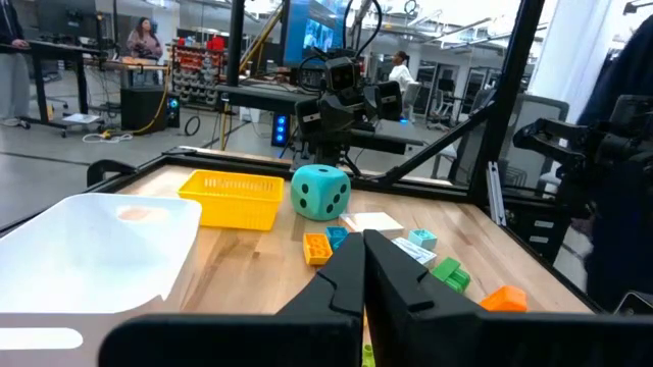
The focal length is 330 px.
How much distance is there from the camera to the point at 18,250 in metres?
0.281

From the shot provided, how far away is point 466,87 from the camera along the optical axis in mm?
4223

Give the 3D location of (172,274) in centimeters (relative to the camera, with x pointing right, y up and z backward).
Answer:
(-13.8, -7.7, -29.0)

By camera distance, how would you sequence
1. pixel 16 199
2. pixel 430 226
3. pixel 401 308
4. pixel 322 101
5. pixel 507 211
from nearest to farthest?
pixel 401 308 → pixel 322 101 → pixel 430 226 → pixel 507 211 → pixel 16 199

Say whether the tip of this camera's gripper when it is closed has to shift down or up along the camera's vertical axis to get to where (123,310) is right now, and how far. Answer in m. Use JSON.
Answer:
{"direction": "down", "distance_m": 0.060}

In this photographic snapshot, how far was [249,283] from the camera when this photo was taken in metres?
0.386

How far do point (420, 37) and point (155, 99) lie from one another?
369.3cm

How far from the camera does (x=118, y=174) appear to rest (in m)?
0.612

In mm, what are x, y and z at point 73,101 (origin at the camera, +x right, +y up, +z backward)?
(-3640, 1223, -4658)

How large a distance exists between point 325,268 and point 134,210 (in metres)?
0.389

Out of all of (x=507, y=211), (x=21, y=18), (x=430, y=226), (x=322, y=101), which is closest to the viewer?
(x=322, y=101)

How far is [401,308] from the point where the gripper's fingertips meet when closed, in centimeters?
4.7

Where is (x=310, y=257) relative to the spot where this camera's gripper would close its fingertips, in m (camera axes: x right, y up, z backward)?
(-0.034, -0.070, -0.310)

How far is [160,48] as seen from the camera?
4.421m

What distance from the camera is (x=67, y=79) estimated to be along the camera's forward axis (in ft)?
15.650

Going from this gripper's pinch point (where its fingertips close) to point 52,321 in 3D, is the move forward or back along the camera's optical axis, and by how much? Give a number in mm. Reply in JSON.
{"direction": "forward", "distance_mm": 93}

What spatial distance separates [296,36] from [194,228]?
0.914 m

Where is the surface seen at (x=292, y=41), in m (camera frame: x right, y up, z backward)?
(-0.122, 0.482, -1.088)

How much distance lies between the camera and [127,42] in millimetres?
4278

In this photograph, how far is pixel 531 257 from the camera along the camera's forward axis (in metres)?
0.562

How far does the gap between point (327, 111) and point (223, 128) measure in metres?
0.996

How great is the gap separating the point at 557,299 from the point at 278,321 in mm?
535

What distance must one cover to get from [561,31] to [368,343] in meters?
3.889

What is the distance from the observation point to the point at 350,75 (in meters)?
0.574

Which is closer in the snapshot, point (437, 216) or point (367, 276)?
point (367, 276)

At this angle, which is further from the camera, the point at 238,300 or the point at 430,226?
the point at 430,226

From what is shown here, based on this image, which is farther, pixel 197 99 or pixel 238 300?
pixel 197 99
